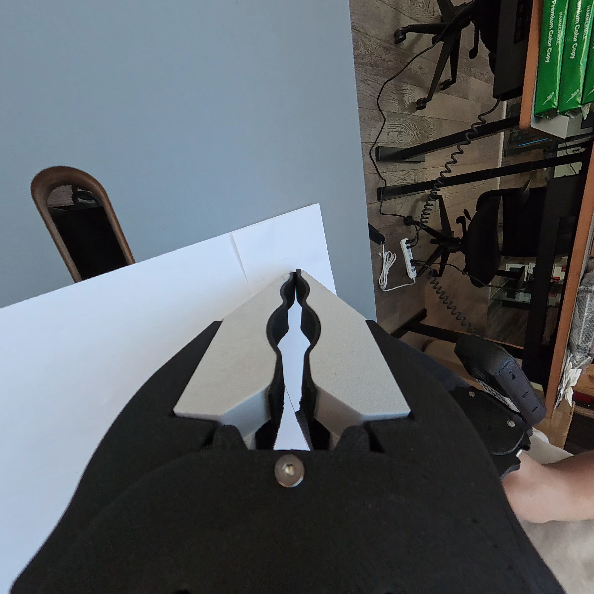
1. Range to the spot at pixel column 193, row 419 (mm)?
64 mm
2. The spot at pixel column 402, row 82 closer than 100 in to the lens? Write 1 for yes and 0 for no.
1
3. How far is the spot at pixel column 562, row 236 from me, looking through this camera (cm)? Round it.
102 cm
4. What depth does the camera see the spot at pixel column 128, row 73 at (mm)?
93 mm
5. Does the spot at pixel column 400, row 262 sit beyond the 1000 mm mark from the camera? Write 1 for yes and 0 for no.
1
